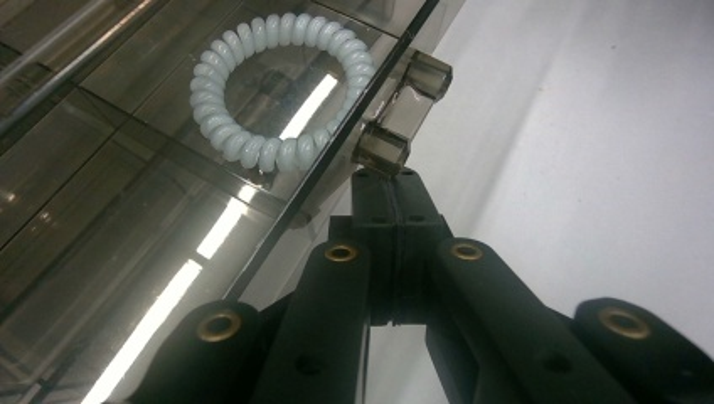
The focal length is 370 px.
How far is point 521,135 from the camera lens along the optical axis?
195mm

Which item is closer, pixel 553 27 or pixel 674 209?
pixel 674 209

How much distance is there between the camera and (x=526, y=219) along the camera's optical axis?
176mm

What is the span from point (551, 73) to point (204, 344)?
0.231 meters

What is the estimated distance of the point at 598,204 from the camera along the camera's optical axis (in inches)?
7.13

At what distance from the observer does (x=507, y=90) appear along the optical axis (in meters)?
0.207

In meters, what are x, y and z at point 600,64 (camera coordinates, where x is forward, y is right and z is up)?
(0.218, 0.146, 0.083)

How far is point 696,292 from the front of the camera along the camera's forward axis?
6.54 inches

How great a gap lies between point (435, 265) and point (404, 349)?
8.8cm

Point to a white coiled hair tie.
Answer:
[282, 91]

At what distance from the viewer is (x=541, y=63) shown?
21.6 cm

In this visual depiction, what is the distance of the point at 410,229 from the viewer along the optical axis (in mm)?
84

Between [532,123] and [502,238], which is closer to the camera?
[502,238]

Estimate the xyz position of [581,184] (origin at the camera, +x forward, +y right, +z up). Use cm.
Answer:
(18.5, 11.4, 0.9)

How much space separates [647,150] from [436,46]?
12.9 cm

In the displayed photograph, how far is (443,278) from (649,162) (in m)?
0.187

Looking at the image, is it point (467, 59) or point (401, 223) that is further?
point (467, 59)

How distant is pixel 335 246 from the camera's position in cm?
7.9
